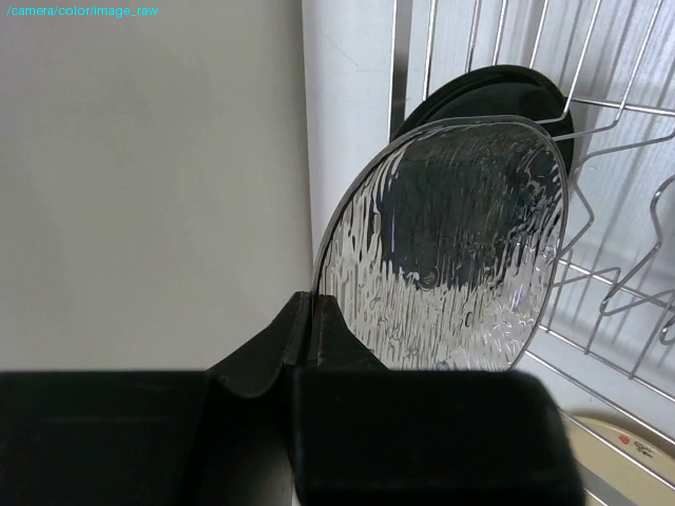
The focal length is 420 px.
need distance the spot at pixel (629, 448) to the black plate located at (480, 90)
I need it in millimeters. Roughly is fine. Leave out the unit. 300
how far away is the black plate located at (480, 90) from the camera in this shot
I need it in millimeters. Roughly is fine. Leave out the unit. 225
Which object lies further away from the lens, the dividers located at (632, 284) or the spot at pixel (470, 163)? dividers located at (632, 284)
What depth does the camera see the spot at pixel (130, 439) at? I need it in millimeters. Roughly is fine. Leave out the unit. 31
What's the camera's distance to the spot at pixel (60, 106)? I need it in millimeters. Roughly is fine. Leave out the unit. 377
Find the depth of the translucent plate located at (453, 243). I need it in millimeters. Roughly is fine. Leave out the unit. 175
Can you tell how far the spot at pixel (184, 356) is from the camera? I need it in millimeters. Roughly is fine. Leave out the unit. 578
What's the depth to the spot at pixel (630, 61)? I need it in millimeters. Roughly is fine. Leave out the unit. 242
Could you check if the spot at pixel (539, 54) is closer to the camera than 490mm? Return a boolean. true
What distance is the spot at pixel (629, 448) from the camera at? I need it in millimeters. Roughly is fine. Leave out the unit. 320
